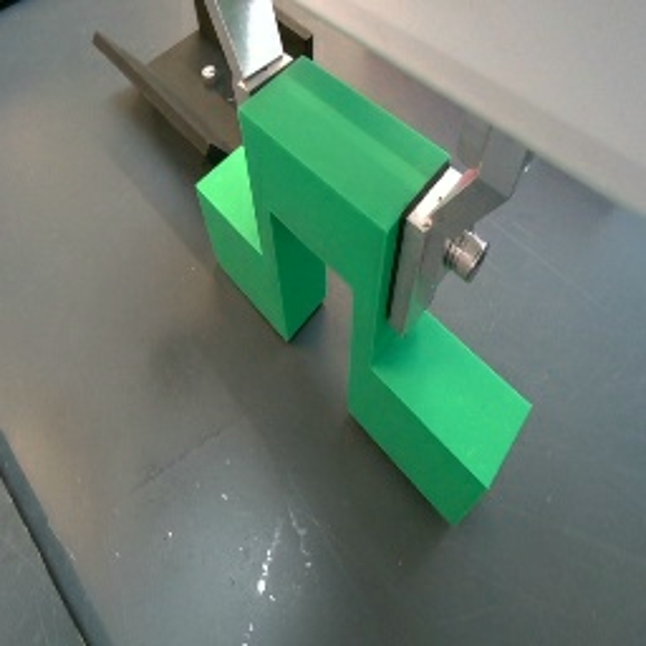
Q1. Taking 10 centimeters as the threshold, is the spot at pixel <162, 364> beyond it from the camera? Yes or no?
A1. yes

Q2. How far are the spot at pixel <162, 510> and the spot at pixel <162, 364> from each other (centimetres)? Round it. Number only.
A2. 6

Q3. how far the spot at pixel <498, 412> from the spot at pixel <258, 59>
Use centimetres. Round it. Number only.
A3. 13

Q4. Which one is farther, camera-wise: the spot at pixel <162, 510> or the spot at pixel <339, 198>?
A4. spot at pixel <162, 510>

Q5. Where along the depth axis is the spot at pixel <498, 412>, counting from the camera (centimetres)? Round it. Number only.
A5. 14

